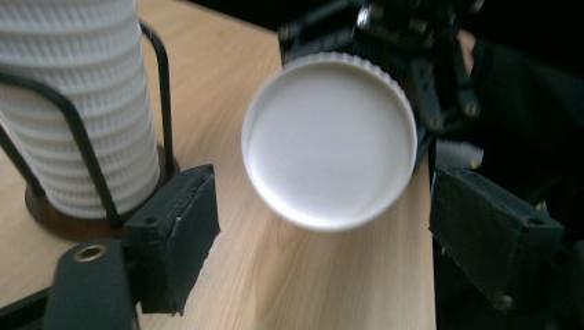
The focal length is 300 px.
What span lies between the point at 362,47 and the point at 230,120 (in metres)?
0.19

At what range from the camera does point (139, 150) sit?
20.2 centimetres

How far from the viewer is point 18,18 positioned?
12.2 centimetres

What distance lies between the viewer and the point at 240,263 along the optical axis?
0.23m

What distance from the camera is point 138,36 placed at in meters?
0.17

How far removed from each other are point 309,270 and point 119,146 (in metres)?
0.16

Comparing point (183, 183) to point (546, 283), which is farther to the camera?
point (183, 183)

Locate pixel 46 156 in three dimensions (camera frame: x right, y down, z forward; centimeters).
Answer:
(-14.2, -0.5, 17.1)

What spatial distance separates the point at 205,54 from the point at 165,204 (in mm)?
411

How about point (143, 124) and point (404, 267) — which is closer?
point (143, 124)

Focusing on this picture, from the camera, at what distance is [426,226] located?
0.961 ft

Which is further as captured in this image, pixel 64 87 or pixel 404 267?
pixel 404 267

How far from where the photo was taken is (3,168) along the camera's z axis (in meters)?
0.24

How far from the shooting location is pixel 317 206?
15.3cm

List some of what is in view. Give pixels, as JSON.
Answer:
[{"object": "black wire holder", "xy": [97, 173]}]

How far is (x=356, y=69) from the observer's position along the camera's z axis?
5.55 inches

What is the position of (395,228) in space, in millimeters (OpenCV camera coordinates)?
(98, 60, 282)

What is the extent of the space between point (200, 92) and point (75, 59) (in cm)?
23.2
